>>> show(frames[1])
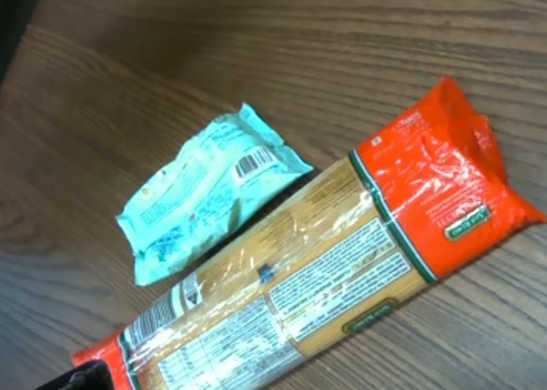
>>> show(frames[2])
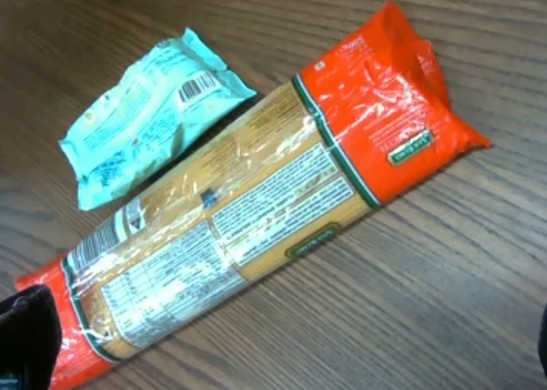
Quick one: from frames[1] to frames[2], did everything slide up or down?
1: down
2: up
2
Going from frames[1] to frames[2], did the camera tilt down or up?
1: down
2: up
1
